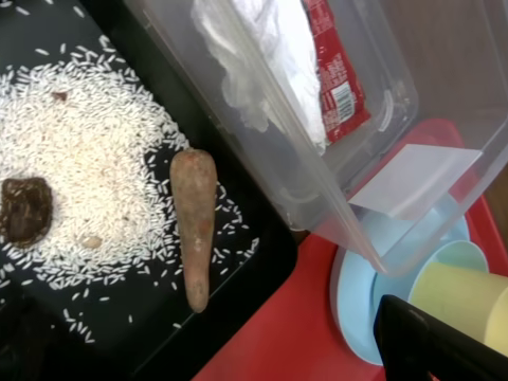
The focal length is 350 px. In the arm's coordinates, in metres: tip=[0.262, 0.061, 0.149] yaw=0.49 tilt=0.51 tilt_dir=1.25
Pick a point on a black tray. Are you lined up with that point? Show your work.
Black tray: pixel (148, 349)
Going straight down, the gripper lands at: (124, 216)
Gap right in the image ≈ 0.017 m
Gap up in the image ≈ -0.106 m
Image right, in the arm's axes = (cos(yaw), sin(yaw)) = (cos(0.49), sin(0.49)) = (0.882, 0.471)
Image up, in the arm's axes = (-sin(yaw), cos(yaw)) = (-0.471, 0.882)
Move = gap right × image right + gap up × image up = 0.017 × (0.882, 0.471) + (-0.106) × (-0.471, 0.882) = (0.065, -0.085) m
Goal = tip + move = (0.262, 0.061) + (0.065, -0.085) = (0.327, -0.024) m
Length of the move = √(0.065² + (-0.085)²) = 0.107 m
Lined up (within 0.02 m)? 0.107 ≥ 0.02, so no
